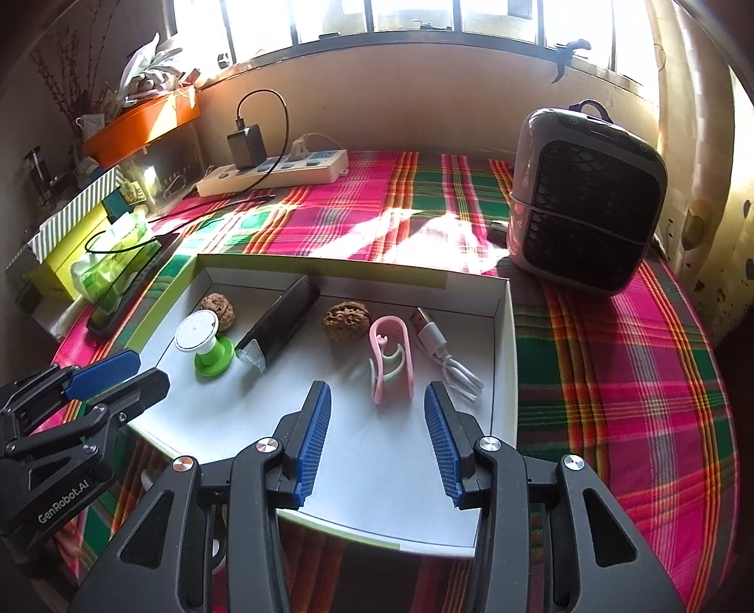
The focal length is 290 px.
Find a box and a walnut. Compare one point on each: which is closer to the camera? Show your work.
Box: pixel (378, 488), depth ≈ 12.4 cm
Walnut: pixel (347, 322), depth ≈ 16.5 cm
Comparison: 12.4 < 16.5
Answer: box
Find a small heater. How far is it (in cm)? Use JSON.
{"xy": [587, 194], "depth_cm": 13.7}
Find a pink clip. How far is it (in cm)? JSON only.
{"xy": [399, 360], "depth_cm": 16.3}
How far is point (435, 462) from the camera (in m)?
0.130
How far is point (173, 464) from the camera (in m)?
0.061
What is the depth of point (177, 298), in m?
0.196
